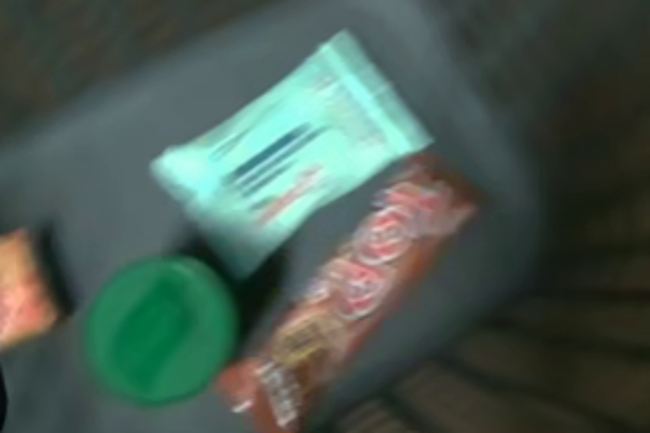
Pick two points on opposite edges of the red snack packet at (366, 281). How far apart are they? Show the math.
Actual size ≈ 17.5 cm
Opposite edges: (252, 413), (455, 180)
Size in the image = √((455 − 252)² + (413 − 180)²) = 309 px
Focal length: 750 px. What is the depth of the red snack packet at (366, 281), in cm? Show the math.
Depth = focal length × actual size / size in the image = 750 × 17.5 / 309 = 42.5 cm
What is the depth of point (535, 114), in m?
0.442
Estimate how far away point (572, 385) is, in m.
0.307
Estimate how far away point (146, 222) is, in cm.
43.0
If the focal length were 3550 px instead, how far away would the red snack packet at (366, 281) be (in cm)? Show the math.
Depth = focal length × actual size / size in the image = 3550 × 17.5 / 309 = 201.1 cm
